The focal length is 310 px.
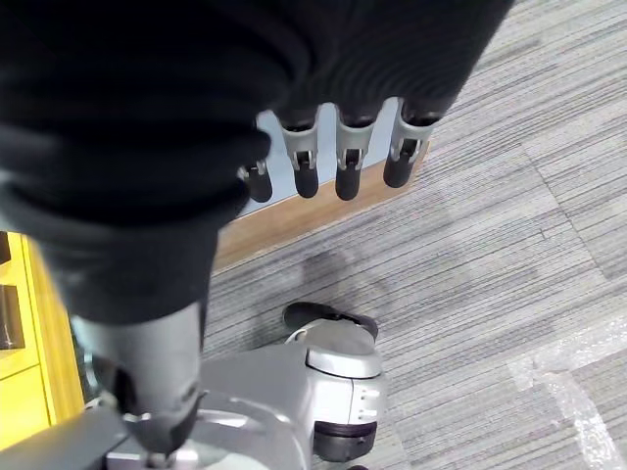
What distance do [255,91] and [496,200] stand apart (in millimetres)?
711

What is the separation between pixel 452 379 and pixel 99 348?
25.18 inches

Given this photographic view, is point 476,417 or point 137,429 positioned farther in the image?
point 476,417

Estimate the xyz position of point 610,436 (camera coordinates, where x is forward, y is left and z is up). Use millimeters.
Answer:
(518, -541, -324)

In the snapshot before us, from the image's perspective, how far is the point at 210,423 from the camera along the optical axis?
177 mm

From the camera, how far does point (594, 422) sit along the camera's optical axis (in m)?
0.526

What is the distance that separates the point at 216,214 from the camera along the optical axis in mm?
63

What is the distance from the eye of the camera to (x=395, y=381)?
0.584 m

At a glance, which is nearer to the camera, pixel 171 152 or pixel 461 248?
pixel 171 152

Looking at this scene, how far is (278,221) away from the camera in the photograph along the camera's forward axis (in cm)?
56.7

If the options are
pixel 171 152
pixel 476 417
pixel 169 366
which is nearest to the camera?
pixel 171 152

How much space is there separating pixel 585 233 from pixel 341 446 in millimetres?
643

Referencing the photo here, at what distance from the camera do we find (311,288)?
2.109 feet

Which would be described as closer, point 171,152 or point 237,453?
point 171,152

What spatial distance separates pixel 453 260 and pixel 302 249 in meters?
0.305

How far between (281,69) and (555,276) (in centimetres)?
72.8

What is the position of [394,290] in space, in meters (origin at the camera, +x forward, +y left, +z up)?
(0.621, -0.193, -0.082)

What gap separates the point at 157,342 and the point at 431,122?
0.450 ft

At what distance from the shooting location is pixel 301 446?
0.204 metres

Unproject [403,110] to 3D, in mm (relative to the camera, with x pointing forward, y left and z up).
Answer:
(115, -39, 52)

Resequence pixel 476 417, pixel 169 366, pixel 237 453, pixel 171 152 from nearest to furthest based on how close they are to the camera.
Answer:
1. pixel 171 152
2. pixel 169 366
3. pixel 237 453
4. pixel 476 417

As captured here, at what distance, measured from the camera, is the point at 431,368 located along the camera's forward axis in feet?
1.904

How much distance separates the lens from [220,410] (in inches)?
7.41
